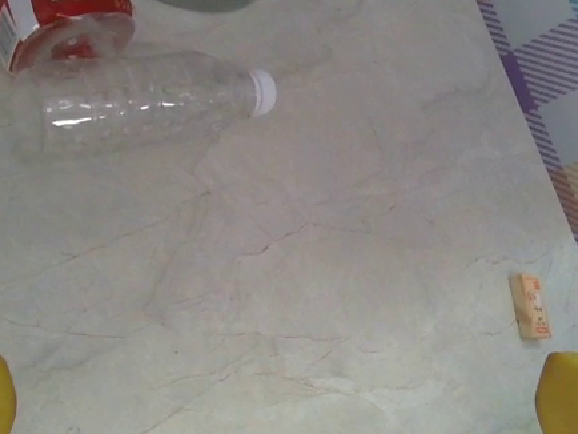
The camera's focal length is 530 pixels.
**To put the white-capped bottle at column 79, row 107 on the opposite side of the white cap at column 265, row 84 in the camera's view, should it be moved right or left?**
Right.

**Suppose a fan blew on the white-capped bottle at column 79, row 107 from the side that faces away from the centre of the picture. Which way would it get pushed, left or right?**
Right.

